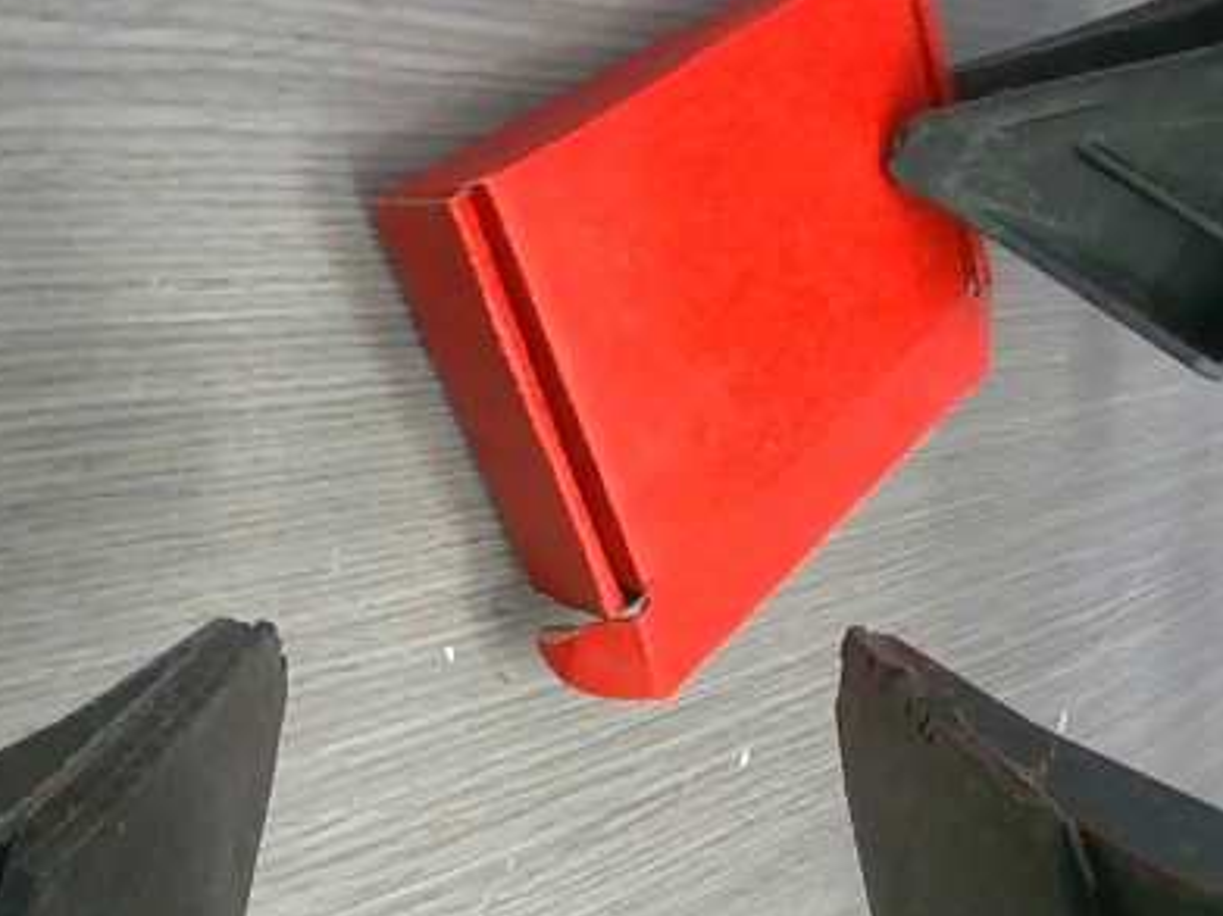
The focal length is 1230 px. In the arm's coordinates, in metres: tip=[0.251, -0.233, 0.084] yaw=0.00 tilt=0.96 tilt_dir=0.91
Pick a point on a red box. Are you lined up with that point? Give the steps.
Red box: at (692, 317)
Going straight down, the gripper lands at: (271, 559)
Gap right in the picture ≈ 0.068 m
Gap up in the picture ≈ 0.039 m
Picture right, in the arm's axes = (cos(yaw), sin(yaw)) = (cos(0.00), sin(0.00)) = (1.000, 0.000)
Picture up, in the arm's axes = (-sin(yaw), cos(yaw)) = (0.000, 1.000)
Move = gap right × picture right + gap up × picture up = 0.068 × (1.000, 0.000) + 0.039 × (0.000, 1.000) = (0.068, 0.039) m
Goal = tip + move = (0.251, -0.233) + (0.068, 0.039) = (0.319, -0.194) m
Length of the move = √(0.068² + 0.039²) = 0.078 m
Lined up (within 0.02 m)? 0.078 ≥ 0.02, so no
